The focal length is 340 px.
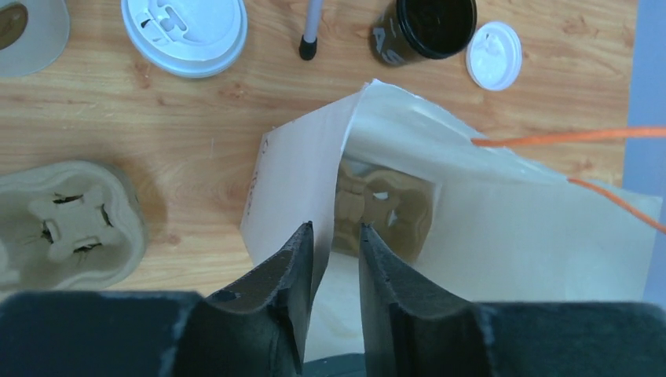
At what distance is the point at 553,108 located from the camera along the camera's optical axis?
54.4cm

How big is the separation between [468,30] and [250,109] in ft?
0.805

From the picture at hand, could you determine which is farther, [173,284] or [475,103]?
[475,103]

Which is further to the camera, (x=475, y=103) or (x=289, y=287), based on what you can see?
(x=475, y=103)

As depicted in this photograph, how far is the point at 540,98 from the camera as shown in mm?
533

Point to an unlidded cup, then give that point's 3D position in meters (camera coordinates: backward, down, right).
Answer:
[428,27], at (-0.371, -0.180, 0.098)

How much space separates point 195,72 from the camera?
26.7 cm

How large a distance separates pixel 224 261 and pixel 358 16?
329mm

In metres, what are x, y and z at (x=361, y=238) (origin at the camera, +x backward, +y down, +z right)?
(-0.128, 0.017, 0.008)

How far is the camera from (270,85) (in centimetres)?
37.9

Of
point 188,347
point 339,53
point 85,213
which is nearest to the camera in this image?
point 188,347

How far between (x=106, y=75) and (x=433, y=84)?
1.236 feet

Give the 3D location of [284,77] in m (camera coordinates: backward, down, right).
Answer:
(-0.385, -0.130, -0.062)

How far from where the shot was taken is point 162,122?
0.344 metres

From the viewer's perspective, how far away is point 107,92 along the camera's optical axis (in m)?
0.324

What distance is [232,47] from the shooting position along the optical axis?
26.8 centimetres

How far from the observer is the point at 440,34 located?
14.53 inches

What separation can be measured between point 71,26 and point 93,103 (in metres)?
0.070
